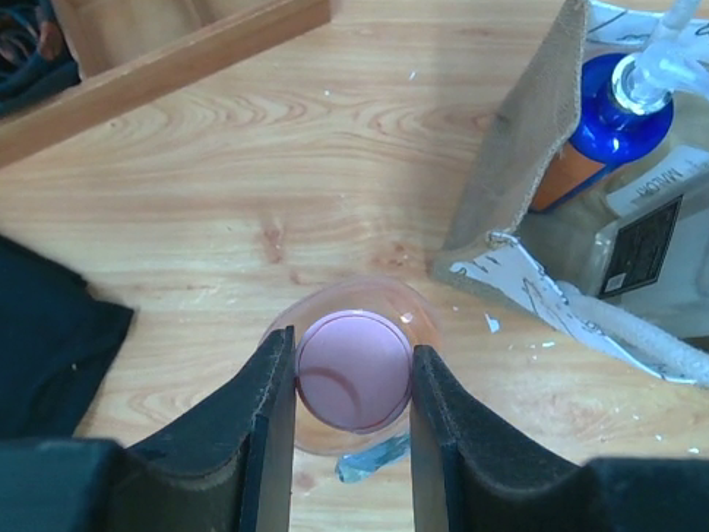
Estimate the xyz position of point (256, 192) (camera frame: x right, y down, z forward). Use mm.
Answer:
(-71, -54, 419)

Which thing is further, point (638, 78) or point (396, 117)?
point (396, 117)

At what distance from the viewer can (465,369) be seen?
1.317ft

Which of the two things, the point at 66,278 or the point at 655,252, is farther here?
the point at 66,278

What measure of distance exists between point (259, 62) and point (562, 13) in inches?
8.91

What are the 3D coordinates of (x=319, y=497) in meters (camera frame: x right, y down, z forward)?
(-0.025, 0.162, 0.394)

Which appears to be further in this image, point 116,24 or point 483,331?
point 116,24

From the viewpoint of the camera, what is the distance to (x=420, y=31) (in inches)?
16.90

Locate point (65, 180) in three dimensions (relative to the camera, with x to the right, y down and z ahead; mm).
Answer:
(-214, -63, 423)

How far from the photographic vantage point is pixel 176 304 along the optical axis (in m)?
0.41

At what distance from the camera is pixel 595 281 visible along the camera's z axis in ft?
1.25

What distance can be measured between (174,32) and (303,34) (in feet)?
0.31

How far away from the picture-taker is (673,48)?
0.24 meters

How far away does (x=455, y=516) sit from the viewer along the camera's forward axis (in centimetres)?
6.6

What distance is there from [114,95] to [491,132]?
267mm

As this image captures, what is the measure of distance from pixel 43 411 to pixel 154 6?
0.30 metres

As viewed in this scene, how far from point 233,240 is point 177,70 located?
125 millimetres

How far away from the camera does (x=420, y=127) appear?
0.42 metres

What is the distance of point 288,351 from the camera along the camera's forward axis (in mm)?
135

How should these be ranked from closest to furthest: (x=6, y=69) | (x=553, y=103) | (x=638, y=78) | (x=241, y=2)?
1. (x=638, y=78)
2. (x=553, y=103)
3. (x=6, y=69)
4. (x=241, y=2)

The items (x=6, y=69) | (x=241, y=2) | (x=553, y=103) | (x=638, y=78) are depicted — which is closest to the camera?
(x=638, y=78)

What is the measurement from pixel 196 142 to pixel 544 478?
0.40 meters

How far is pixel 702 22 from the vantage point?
265mm
